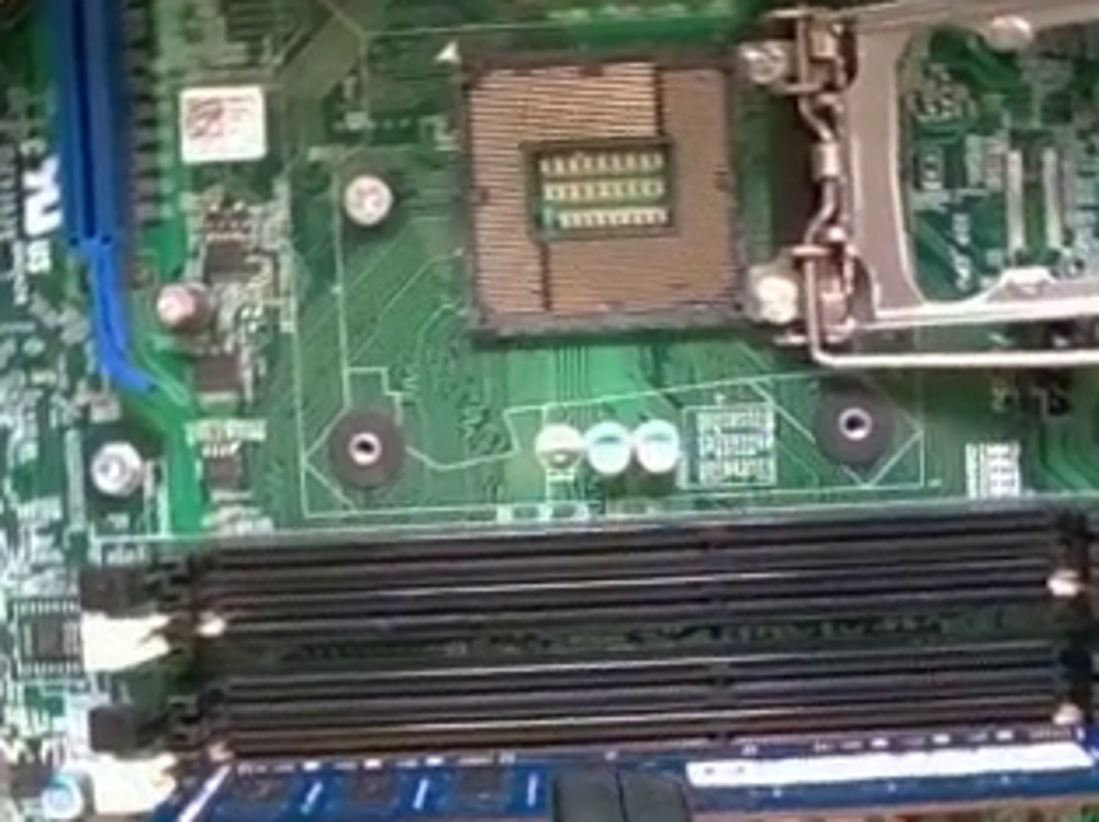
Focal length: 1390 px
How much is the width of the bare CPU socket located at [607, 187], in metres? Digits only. 0.039
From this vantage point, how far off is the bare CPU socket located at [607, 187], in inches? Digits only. 8.3
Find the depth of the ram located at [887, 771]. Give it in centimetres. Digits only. 18.4
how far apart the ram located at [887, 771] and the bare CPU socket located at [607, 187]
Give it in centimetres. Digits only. 9.3
